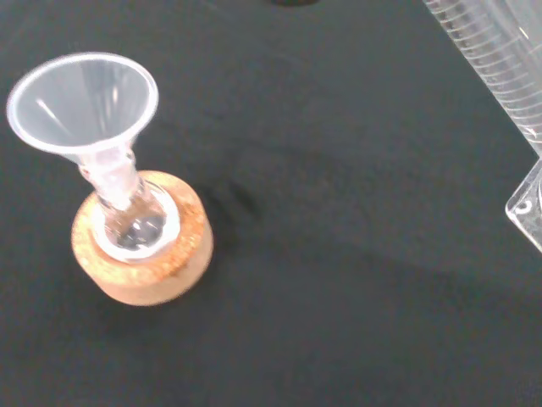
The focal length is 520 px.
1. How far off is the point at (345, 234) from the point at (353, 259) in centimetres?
1.9
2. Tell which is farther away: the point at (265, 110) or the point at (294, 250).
point at (265, 110)
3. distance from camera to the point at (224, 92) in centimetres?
41.1
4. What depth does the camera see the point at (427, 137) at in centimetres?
37.5
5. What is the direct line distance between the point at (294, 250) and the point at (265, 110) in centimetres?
12.3
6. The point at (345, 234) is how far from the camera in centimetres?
33.7
